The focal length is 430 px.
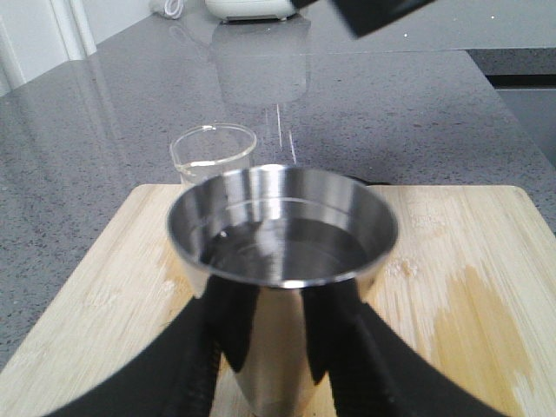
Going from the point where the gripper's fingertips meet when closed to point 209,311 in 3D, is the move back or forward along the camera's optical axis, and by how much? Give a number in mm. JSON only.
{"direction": "back", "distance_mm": 31}

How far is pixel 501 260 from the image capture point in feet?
0.779

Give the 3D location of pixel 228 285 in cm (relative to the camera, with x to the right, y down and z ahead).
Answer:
(-0.8, 1.6, 7.3)

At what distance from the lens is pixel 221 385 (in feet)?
0.606

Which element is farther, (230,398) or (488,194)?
(488,194)

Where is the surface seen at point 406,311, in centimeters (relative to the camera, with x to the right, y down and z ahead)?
(6.3, 5.9, 21.2)

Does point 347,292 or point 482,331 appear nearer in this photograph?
point 347,292

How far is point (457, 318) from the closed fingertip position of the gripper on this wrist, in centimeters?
12.8

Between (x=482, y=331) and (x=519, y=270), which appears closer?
(x=482, y=331)

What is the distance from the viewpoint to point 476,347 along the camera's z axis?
0.632ft

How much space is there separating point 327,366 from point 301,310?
3.6 centimetres

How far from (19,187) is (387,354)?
0.383 meters

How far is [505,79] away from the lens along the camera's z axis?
0.642 meters

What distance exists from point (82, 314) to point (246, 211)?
0.525 feet

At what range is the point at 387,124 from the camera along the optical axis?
0.435m

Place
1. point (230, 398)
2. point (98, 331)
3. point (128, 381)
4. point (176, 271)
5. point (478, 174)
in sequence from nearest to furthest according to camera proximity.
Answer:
point (128, 381) → point (230, 398) → point (98, 331) → point (176, 271) → point (478, 174)

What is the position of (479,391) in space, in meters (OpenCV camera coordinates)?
(0.081, 0.081, 0.176)

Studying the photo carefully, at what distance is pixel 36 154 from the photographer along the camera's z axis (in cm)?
42.9

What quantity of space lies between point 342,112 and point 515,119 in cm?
16.9

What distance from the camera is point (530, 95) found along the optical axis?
642 mm

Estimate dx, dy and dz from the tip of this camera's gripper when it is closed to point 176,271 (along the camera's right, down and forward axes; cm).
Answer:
(-5.8, 1.3, 13.0)

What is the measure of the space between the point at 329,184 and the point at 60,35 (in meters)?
0.732

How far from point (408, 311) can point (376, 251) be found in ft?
0.440

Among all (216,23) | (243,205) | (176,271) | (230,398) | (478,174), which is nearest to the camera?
(243,205)

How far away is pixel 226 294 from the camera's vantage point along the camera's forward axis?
76 mm

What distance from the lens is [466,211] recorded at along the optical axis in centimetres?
27.6

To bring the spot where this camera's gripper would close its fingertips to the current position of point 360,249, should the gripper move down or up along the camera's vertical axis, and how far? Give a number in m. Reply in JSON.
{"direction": "up", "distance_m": 0.019}
